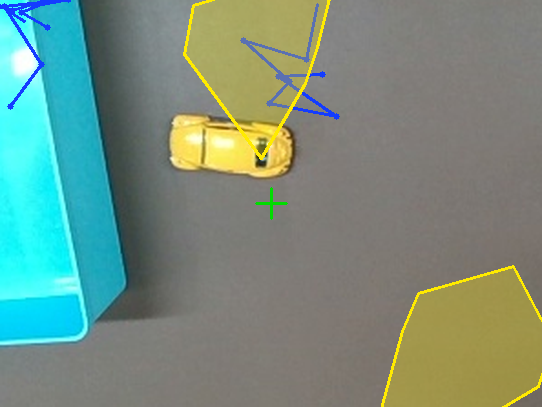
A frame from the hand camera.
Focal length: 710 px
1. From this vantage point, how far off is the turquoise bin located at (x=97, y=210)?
approx. 0.621 meters
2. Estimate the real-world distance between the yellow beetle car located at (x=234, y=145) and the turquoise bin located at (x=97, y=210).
approx. 0.127 meters
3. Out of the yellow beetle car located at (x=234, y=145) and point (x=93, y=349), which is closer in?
the yellow beetle car located at (x=234, y=145)
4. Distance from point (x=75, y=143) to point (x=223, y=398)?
approx. 0.273 meters
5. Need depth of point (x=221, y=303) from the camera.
approx. 0.667 meters
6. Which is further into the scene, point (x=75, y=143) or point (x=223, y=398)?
point (x=223, y=398)
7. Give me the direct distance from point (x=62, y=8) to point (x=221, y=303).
approx. 0.284 meters
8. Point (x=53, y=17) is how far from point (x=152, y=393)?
approx. 0.351 meters
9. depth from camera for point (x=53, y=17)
approx. 0.575 meters
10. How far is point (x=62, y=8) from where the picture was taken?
approx. 0.595 meters
